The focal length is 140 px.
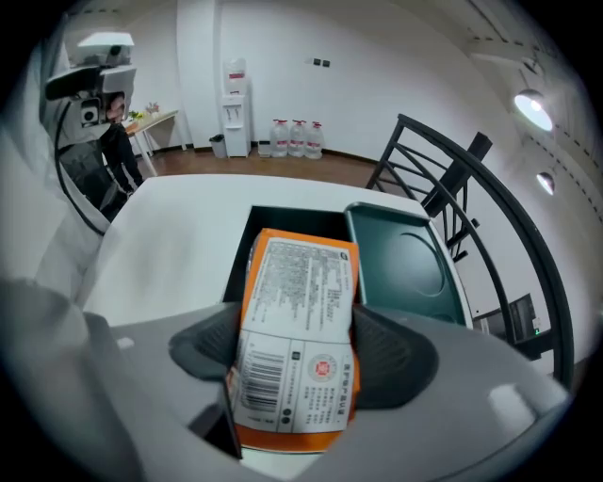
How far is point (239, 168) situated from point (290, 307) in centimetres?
197.9

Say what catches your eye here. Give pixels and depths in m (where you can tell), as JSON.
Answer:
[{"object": "pack", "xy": [300, 319], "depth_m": 0.076}, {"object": "water dispenser", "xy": [236, 104]}, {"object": "box", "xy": [287, 227], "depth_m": 0.183}]

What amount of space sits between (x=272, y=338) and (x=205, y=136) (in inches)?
104.18

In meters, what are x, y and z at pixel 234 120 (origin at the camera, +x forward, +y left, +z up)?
(1.329, 0.820, 1.425)

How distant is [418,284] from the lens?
123mm

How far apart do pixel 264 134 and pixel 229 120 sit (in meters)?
0.581

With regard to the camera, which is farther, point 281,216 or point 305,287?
point 281,216

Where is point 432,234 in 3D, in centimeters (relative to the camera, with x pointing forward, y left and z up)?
(16.0, -18.5, 0.4)

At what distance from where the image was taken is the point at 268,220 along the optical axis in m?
0.177

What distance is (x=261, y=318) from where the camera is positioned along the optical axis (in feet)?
0.249

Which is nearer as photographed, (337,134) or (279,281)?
(279,281)

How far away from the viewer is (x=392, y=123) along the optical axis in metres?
1.622

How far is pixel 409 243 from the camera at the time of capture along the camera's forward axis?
0.490 ft

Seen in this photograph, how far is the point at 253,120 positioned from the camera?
161.7cm

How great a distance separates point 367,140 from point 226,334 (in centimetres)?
268.7

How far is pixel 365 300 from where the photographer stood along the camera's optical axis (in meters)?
0.109

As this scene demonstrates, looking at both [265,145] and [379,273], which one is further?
[265,145]

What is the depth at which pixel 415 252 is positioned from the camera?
144 millimetres
